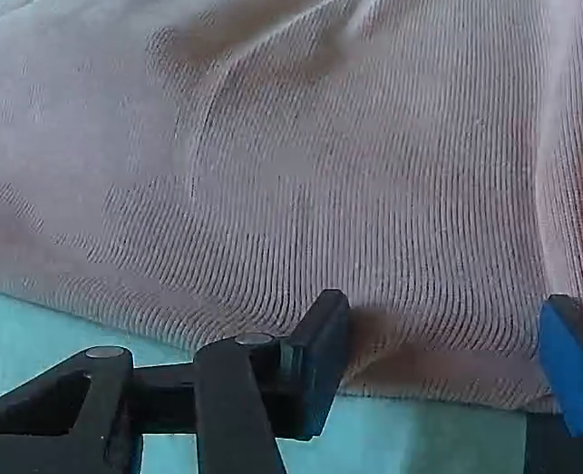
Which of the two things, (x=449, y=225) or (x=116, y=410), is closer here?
(x=116, y=410)

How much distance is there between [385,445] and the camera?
14.0 centimetres

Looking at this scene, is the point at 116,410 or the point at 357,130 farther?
the point at 357,130

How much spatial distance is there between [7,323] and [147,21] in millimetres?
119

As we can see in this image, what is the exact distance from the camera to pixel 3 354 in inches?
6.58

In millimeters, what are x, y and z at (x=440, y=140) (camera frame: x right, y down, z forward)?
(42, -27, 187)

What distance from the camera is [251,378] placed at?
9.1 cm

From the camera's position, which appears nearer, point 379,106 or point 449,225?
point 449,225

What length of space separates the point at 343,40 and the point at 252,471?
0.574 ft

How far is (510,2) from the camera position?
0.215m

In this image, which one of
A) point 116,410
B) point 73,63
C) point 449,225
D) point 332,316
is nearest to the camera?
point 116,410

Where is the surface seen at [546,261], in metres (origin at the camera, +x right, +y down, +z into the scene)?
(0.061, 0.007, 0.155)

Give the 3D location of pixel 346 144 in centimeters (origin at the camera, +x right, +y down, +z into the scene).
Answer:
(1.6, -2.6, 19.2)

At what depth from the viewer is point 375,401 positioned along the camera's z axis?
147mm

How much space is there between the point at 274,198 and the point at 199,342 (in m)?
0.046

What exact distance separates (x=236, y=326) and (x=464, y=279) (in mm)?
55

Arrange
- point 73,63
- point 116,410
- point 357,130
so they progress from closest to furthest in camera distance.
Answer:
point 116,410, point 357,130, point 73,63

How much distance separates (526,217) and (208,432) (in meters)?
0.115

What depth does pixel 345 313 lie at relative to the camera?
5.71 inches

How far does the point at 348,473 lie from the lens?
0.448 feet

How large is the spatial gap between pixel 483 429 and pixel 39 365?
10.8cm

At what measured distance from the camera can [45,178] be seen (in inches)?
7.98

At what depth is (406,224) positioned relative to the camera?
0.171m
